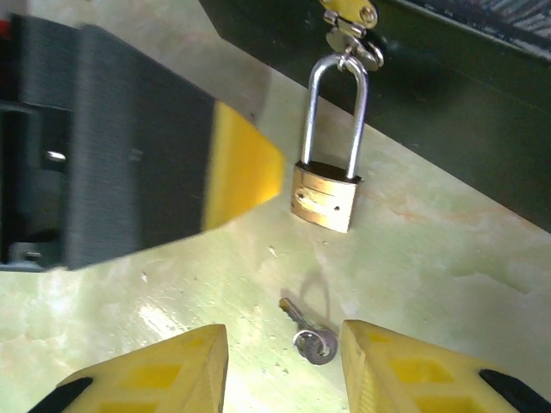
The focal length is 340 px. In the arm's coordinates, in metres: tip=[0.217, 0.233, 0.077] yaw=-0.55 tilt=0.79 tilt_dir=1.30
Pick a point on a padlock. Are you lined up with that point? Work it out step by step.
Padlock: pixel (324, 188)
Going straight down, the gripper lands at: (322, 329)
Error right in the picture ≈ 0.009 m
Error up in the picture ≈ 0.058 m
Picture right, in the arm's axes = (cos(yaw), sin(yaw)) = (cos(-0.55), sin(-0.55)) = (0.853, -0.523)
Picture up, in the arm's axes = (-sin(yaw), cos(yaw)) = (0.523, 0.853)
Move = error right × picture right + error up × picture up = 0.009 × (0.853, -0.523) + 0.058 × (0.523, 0.853) = (0.038, 0.045) m
New position = tip + move = (0.217, 0.233) + (0.038, 0.045) = (0.255, 0.278) m
Distance to move = √(0.038² + 0.045²) = 0.059 m
Lined up (within 0.02 m)? 0.059 ≥ 0.02, so no
